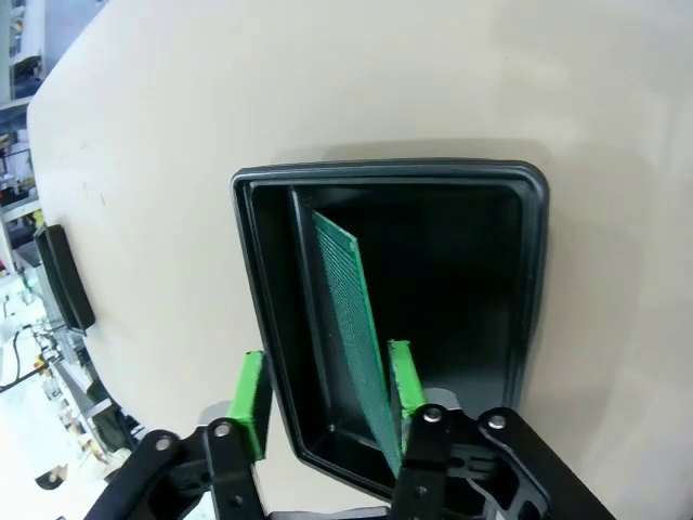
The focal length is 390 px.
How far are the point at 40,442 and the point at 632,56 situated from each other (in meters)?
2.55

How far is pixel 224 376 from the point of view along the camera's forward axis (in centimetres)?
32.1

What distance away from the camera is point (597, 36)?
0.10 meters

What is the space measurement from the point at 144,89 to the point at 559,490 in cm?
33.0

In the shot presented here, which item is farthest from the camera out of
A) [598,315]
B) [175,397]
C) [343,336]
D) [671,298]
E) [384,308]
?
[175,397]

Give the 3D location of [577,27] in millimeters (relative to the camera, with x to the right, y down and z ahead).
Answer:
(80, -83, 101)

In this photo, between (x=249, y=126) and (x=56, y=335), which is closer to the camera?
(x=249, y=126)

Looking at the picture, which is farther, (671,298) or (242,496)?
(671,298)

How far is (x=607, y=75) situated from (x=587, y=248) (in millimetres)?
65

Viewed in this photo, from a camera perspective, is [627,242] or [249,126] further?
[249,126]

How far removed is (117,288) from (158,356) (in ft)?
0.32

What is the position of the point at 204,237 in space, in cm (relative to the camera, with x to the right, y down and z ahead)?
(-10.1, -2.1, 26.4)

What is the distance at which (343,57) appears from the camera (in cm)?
15.7

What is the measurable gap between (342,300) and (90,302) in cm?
50.7

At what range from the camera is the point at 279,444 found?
0.31 meters

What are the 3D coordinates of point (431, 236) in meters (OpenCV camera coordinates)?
(0.035, -0.013, 0.163)

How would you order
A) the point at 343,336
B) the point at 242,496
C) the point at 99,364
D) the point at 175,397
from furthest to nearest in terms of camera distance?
the point at 99,364
the point at 175,397
the point at 343,336
the point at 242,496

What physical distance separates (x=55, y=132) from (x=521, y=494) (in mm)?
593

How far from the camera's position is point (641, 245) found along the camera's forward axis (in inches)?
4.55

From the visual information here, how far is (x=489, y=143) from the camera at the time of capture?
137 mm

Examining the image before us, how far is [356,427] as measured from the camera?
23.9 centimetres

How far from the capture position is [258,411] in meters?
0.11

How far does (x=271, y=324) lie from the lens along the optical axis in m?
0.20
